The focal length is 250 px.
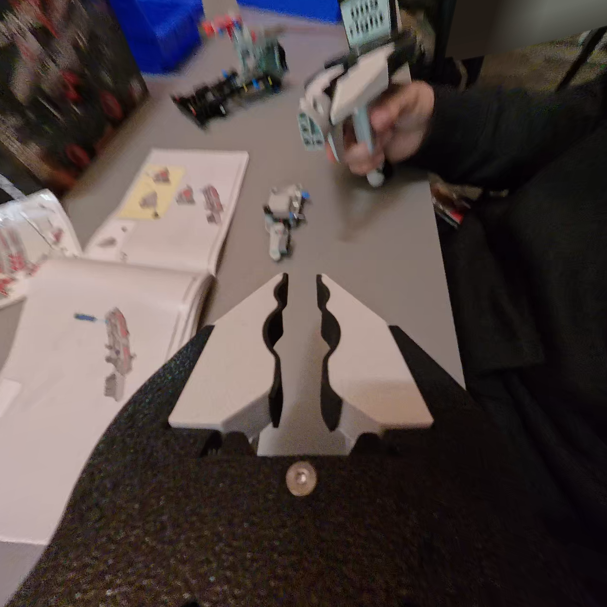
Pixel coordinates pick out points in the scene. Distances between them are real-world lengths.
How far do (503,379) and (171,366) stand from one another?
0.871ft

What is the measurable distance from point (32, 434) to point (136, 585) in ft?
0.71

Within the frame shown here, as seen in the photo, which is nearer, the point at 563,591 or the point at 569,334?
the point at 563,591

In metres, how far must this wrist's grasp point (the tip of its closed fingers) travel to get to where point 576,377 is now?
0.21

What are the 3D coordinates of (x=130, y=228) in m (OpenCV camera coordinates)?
(-0.178, -0.077, 0.263)

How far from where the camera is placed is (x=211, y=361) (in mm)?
81

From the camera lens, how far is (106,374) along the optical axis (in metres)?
0.19

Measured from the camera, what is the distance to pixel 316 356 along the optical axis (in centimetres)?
20.6

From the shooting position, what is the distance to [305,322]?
22.0 centimetres

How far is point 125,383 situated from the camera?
0.19 metres

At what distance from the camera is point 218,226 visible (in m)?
0.27

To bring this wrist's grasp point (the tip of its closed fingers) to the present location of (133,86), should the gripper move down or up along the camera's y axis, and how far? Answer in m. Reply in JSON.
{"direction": "up", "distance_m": 0.304}

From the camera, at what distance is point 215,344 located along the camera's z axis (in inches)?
3.42

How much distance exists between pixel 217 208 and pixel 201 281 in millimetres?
112

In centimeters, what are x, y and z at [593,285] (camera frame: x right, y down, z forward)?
(20.6, -1.3, 18.0)

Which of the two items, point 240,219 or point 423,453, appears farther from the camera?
point 240,219

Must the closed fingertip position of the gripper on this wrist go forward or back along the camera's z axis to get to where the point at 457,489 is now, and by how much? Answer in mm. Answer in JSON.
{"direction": "back", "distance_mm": 101}

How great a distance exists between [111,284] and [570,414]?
370 mm

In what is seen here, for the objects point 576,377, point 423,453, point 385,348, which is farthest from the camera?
point 576,377

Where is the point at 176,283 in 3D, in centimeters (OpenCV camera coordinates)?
(-10.5, -1.7, 21.1)

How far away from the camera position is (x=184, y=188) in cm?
30.1

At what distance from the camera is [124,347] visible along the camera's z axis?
19.8 cm

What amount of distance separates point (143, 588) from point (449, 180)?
1.273 ft

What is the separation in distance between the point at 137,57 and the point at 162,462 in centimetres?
62.2

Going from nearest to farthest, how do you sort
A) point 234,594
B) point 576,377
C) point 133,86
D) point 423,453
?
point 234,594 → point 423,453 → point 576,377 → point 133,86

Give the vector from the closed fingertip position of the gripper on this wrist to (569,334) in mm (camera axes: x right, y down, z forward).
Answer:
(197, 38, 36)
